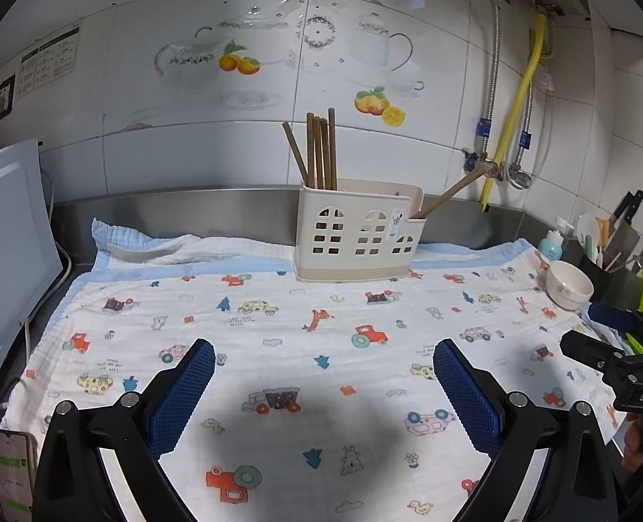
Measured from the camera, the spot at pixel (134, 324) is 275 mm away.
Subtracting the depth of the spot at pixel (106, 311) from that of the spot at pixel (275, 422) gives -71 mm.
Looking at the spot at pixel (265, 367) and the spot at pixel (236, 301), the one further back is the spot at pixel (236, 301).
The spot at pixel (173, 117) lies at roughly 337 mm from the camera.
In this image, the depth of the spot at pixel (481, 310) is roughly 378 mm.
